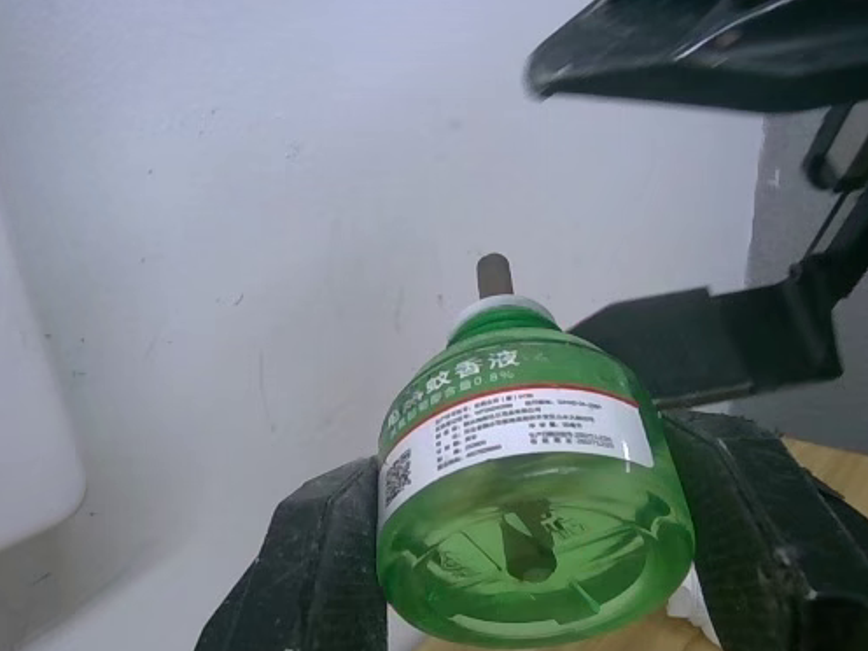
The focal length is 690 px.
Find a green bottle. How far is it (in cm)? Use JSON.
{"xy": [534, 527], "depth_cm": 8.3}
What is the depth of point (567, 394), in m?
0.085
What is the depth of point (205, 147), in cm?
21.0
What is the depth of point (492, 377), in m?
0.089
